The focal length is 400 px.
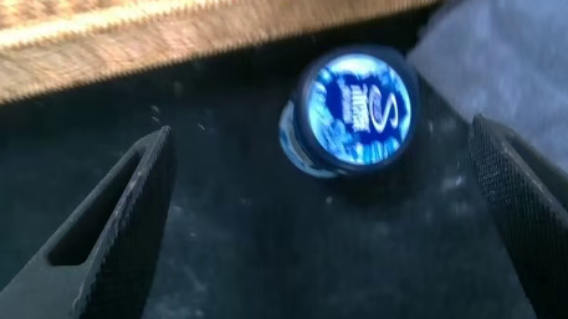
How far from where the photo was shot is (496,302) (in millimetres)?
232

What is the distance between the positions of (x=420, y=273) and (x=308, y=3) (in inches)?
6.32

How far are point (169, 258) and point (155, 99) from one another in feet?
0.286

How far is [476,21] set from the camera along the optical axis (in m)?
0.211

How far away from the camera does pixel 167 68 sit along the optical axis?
22.4 centimetres

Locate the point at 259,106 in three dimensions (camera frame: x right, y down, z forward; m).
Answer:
(-0.014, -0.030, 0.227)

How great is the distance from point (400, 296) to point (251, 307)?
8.4cm

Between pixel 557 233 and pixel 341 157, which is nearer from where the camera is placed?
pixel 557 233

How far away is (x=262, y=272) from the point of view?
22.1cm

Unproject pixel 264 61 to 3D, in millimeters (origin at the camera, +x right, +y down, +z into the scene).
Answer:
(-11, -56, 229)

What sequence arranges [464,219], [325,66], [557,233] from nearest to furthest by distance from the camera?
[557,233] < [325,66] < [464,219]

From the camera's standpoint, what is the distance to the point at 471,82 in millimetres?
215

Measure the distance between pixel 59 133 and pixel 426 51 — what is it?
0.205m

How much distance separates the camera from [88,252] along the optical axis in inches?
3.19

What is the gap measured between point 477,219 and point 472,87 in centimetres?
7.7

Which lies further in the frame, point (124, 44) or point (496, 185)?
point (124, 44)

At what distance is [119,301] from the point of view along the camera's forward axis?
81 mm

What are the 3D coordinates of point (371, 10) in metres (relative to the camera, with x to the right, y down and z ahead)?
(0.050, -0.086, 0.228)

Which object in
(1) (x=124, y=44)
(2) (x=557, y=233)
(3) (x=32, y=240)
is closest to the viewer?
(2) (x=557, y=233)

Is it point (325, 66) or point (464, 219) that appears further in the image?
point (464, 219)

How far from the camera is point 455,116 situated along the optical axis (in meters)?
0.236

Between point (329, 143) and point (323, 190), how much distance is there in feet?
0.269

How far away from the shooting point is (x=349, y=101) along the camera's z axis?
0.489 ft
